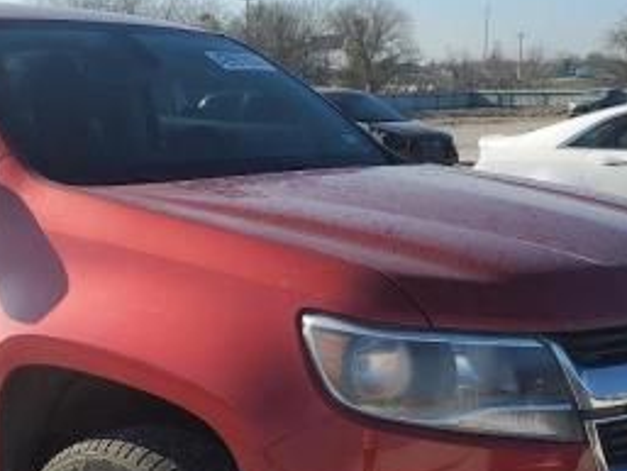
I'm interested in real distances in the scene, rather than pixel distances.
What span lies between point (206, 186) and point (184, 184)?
7cm

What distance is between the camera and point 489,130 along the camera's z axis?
138 feet

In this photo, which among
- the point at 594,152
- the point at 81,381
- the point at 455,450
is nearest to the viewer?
the point at 455,450

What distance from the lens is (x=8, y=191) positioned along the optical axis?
10.6ft

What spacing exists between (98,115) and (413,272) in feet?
4.54

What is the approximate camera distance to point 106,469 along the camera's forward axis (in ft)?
9.46

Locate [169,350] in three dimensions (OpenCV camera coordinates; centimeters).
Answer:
(-32, 25, 274)

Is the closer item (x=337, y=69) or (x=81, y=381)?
(x=81, y=381)

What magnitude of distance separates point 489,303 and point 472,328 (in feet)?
0.21

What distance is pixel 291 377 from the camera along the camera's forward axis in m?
2.59

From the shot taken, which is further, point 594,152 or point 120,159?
point 594,152

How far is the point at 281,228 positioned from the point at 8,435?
3.22 feet

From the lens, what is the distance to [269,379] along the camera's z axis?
2602 mm

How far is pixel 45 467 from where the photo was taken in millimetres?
3164

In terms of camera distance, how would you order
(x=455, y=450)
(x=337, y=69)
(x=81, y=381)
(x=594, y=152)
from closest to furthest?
(x=455, y=450)
(x=81, y=381)
(x=594, y=152)
(x=337, y=69)

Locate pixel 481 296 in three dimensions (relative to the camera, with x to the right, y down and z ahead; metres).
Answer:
(0.34, 0.13, 2.62)

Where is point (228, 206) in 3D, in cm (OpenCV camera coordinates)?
(-21, -7, 307)

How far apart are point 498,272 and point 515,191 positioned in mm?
1019

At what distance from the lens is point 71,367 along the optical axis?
2.94 m

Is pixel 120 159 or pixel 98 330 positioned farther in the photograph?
pixel 120 159

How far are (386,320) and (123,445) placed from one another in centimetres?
75

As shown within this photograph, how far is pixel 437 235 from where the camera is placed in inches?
115

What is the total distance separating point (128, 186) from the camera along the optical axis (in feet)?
10.7
